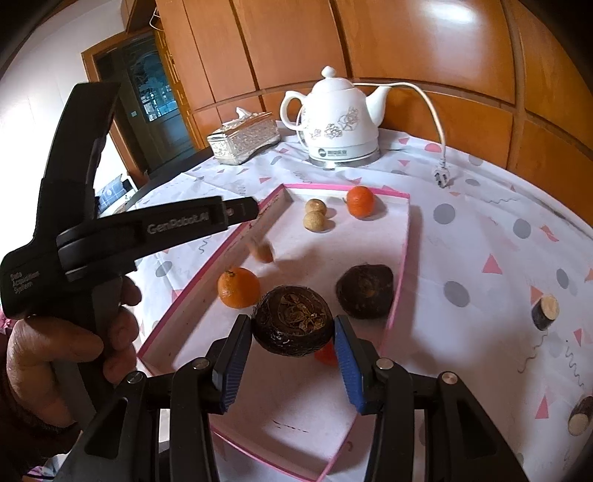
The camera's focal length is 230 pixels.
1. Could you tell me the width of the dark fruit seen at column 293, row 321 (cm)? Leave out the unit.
4.2
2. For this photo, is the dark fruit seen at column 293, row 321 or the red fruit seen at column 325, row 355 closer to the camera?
dark fruit
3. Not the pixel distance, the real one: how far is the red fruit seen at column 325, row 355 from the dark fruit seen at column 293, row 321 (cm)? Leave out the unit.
5.9
